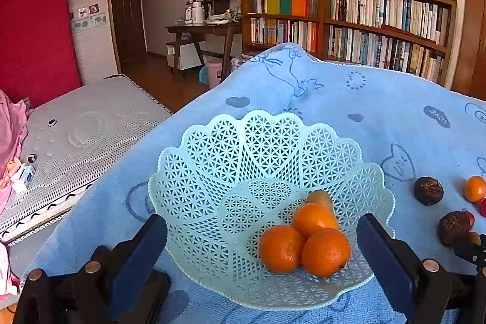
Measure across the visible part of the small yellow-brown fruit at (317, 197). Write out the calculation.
True size ≈ 2.6 cm
Edge pixels: (308, 194), (333, 204)
Apparent size = sqrt((333 - 308)^2 + (204 - 194)^2) = 27 px
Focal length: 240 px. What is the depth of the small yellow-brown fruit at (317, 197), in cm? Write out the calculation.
Depth = focal length * true size / apparent size = 240 * 2.6 / 27 = 23.1 cm
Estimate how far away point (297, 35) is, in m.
1.596
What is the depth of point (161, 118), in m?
1.178
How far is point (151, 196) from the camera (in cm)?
16.8
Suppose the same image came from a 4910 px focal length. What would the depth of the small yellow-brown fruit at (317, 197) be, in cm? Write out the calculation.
Depth = focal length * true size / apparent size = 4910 * 2.6 / 27 = 472.8 cm
